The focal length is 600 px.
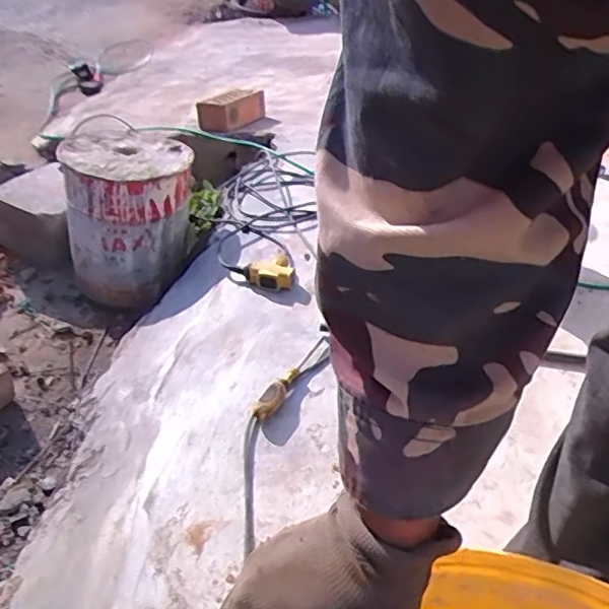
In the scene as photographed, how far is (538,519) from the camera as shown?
61.1 centimetres

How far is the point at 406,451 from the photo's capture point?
28.1 cm

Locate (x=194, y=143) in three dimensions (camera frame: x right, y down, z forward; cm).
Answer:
(-34.7, -50.7, 189.9)

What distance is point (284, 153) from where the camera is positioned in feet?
5.494

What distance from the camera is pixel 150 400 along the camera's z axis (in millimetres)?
958

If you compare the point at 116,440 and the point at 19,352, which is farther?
the point at 19,352

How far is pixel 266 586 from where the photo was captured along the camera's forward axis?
0.308 m

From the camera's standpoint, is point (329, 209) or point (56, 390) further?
point (56, 390)

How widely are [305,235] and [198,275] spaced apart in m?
0.254

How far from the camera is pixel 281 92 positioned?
2239mm

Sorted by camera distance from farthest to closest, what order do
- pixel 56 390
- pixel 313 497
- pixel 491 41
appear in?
pixel 56 390 > pixel 313 497 > pixel 491 41

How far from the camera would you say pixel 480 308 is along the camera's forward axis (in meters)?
0.264

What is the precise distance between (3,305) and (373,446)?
1284mm

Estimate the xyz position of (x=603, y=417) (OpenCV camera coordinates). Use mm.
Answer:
(276, 104, 557)

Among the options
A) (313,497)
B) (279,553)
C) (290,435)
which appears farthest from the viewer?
(290,435)

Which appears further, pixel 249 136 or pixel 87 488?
pixel 249 136

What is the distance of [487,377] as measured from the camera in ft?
0.911

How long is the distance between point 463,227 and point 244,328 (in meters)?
0.880

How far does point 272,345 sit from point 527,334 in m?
0.789

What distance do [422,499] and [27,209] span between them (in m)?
1.379

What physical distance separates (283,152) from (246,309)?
69.0 centimetres

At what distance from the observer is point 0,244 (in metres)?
1.528

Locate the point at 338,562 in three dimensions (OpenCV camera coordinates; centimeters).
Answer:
(1.7, 13.1, 30.5)
